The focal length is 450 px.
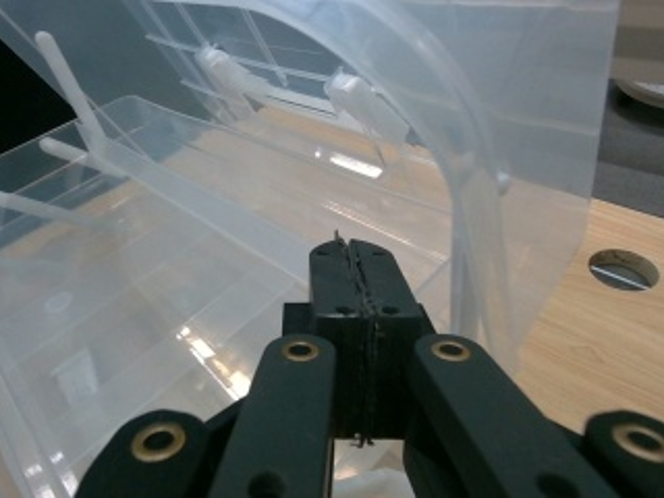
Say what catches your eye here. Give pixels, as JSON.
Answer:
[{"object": "lid", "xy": [449, 125]}]

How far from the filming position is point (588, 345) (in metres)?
0.333

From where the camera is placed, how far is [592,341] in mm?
335

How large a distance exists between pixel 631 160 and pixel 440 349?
167.9 cm

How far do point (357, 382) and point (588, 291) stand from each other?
1.142 ft

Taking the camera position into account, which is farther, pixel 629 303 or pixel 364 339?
pixel 629 303

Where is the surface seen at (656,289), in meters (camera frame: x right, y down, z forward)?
(0.252, 0.031, 0.361)

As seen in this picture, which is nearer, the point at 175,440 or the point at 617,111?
the point at 175,440

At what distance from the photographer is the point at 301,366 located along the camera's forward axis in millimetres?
68

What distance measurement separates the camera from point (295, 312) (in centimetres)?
9.3

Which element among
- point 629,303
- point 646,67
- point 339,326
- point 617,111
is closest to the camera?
point 339,326

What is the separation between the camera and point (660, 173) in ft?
4.561

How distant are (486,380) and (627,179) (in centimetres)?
159.6

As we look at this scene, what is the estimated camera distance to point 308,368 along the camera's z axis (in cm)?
6.8

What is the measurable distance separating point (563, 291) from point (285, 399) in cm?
36.5

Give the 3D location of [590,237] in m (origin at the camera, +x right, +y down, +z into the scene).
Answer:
(0.230, -0.010, 0.413)

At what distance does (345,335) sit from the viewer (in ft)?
0.267

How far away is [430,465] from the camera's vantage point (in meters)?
0.071
